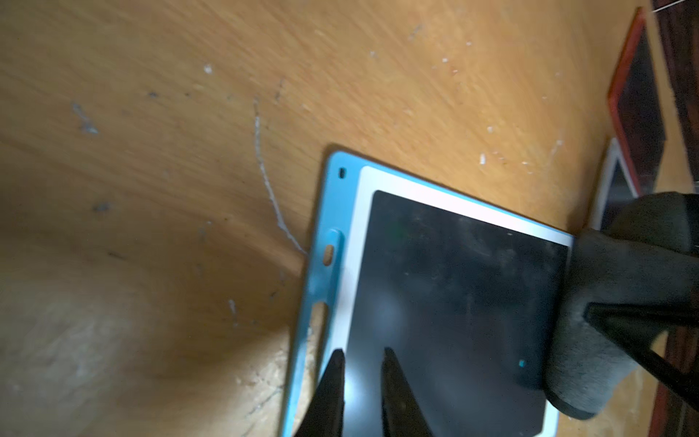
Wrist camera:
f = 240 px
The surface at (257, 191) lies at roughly 3.9 inches from the camera.
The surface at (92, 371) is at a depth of 3.0 inches.
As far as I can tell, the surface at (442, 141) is 5.8 inches from the camera.
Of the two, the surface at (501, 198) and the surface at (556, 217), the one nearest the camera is the surface at (501, 198).
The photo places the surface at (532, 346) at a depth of 8.3 inches.
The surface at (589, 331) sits 7.8 inches from the camera.
